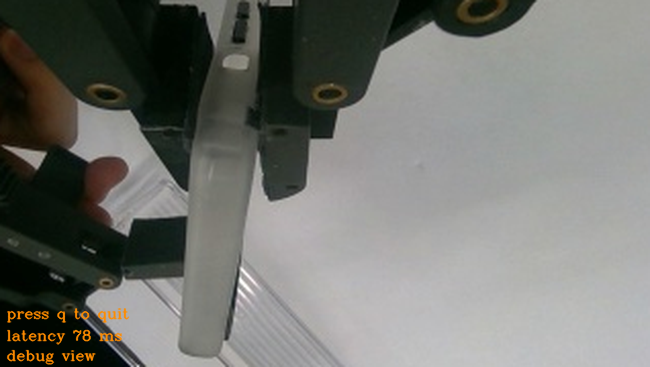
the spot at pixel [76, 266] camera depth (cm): 14.6
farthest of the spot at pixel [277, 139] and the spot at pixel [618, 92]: spot at pixel [618, 92]
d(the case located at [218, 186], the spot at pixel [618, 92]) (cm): 19.9
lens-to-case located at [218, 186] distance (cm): 7.8
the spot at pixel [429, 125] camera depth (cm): 23.9
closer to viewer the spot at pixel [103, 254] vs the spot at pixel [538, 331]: spot at pixel [103, 254]
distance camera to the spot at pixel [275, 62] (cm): 7.9
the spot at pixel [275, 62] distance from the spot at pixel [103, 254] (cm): 11.0
